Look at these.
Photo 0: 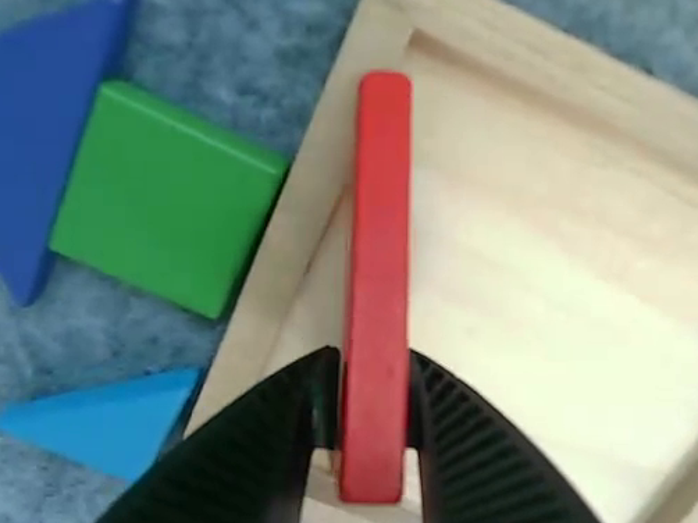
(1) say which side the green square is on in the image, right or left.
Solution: Left.
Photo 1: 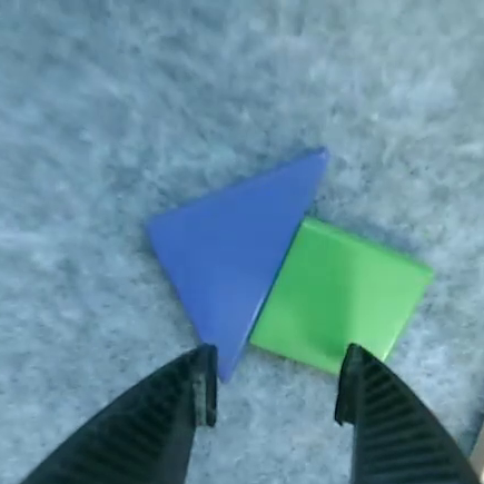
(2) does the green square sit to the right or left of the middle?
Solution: Right.
